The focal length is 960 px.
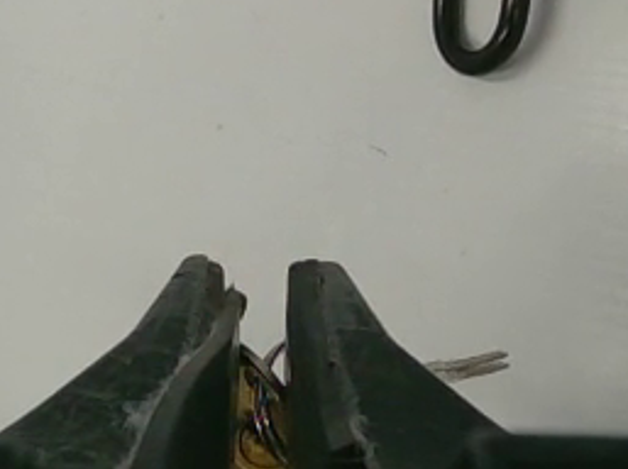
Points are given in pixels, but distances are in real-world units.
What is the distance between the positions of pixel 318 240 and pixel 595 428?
12.3cm

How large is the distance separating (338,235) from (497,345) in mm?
76

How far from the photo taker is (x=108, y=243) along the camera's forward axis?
45.8cm

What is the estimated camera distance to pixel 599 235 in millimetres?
276

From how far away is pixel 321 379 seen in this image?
0.321 feet

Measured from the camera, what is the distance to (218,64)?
401 millimetres

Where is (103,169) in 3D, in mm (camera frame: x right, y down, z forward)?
(-102, -32, 463)

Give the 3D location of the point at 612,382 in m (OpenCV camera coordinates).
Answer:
(0.083, 0.040, 0.273)

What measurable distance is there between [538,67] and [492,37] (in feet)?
0.054

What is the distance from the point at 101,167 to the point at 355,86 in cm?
17.1

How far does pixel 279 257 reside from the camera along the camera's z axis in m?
0.371

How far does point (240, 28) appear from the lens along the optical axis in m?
0.390

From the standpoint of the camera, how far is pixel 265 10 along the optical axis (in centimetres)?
37.9

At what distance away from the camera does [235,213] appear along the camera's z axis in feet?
1.284

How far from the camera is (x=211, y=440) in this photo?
0.337ft

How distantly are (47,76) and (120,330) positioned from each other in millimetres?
151

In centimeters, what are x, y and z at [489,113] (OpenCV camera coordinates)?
(5.5, -3.9, 30.3)
